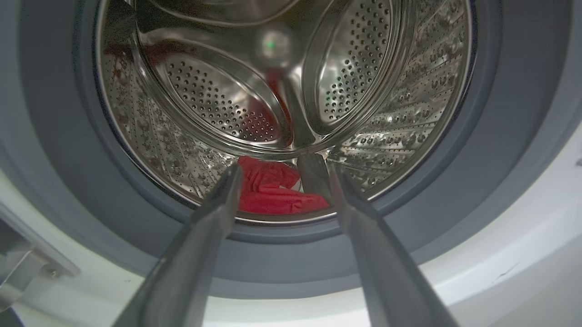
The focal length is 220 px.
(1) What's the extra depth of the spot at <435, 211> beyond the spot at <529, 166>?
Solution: 6.9 cm
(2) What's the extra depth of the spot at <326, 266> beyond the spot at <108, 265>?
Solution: 6.0 cm
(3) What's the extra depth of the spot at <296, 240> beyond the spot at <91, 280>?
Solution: 8.5 cm
